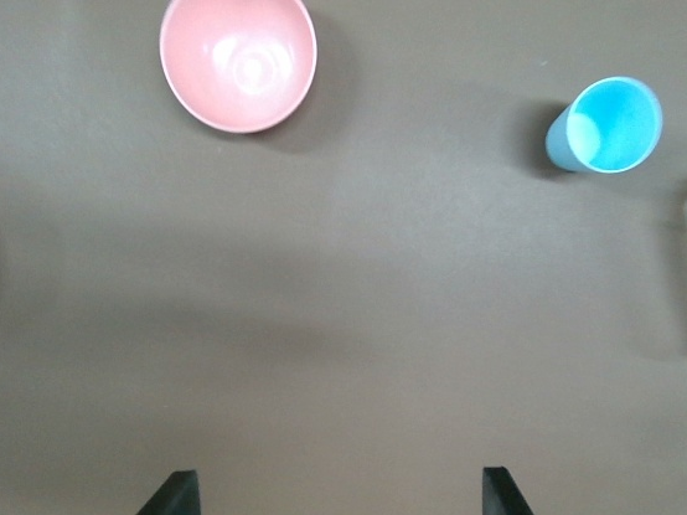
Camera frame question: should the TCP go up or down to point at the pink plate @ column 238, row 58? up
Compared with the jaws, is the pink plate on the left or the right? left
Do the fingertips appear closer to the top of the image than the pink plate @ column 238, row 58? no
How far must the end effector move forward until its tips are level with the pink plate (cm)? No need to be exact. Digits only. 31
